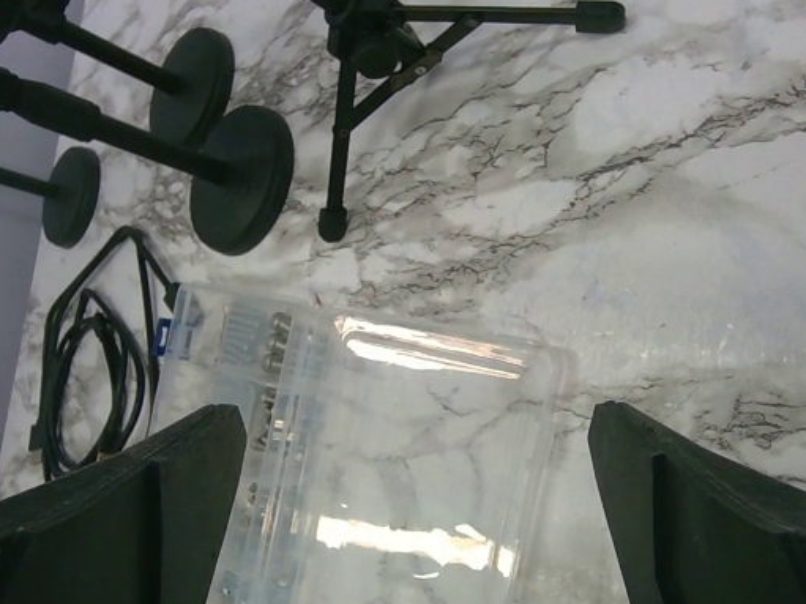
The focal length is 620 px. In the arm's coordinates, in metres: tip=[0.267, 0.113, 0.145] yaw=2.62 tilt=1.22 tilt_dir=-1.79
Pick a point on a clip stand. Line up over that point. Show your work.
Clip stand: at (242, 169)
Going straight down, the gripper lands at: (631, 442)
Gap right in the picture ≈ -0.254 m
Gap up in the picture ≈ 0.199 m
Picture right, in the arm's axes = (cos(yaw), sin(yaw)) = (cos(2.62), sin(2.62)) = (-0.867, 0.498)
Picture up, in the arm's axes = (-sin(yaw), cos(yaw)) = (-0.498, -0.867)
Move = gap right · picture right + gap up · picture up = -0.254 · (-0.867, 0.498) + 0.199 · (-0.498, -0.867) = (0.121, -0.299) m
Target = tip + move = (0.267, 0.113) + (0.121, -0.299) = (0.388, -0.186) m
Length of the move = √(0.121² + (-0.299)²) = 0.323 m
Lined up to begin with (within 0.02 m)? 0.323 ≥ 0.02, so no
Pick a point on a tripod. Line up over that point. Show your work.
Tripod: at (376, 43)
Going straight down, the gripper lands at: (631, 442)
Gap right in the picture ≈ -0.084 m
Gap up in the picture ≈ 0.190 m
Picture right, in the arm's axes = (cos(yaw), sin(yaw)) = (cos(2.62), sin(2.62)) = (-0.867, 0.498)
Picture up, in the arm's axes = (-sin(yaw), cos(yaw)) = (-0.498, -0.867)
Move = gap right · picture right + gap up · picture up = -0.084 · (-0.867, 0.498) + 0.190 · (-0.498, -0.867) = (-0.022, -0.207) m
Target = tip + move = (0.267, 0.113) + (-0.022, -0.207) = (0.245, -0.094) m
Length of the move = √((-0.022)² + (-0.207)²) = 0.208 m
Lined up to begin with (within 0.02 m)? 0.208 ≥ 0.02, so no
